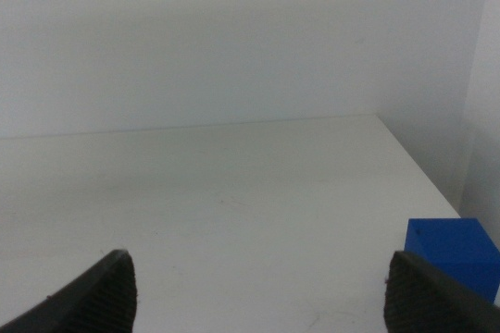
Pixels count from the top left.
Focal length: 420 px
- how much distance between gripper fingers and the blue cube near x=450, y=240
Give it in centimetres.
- 22.9 centimetres
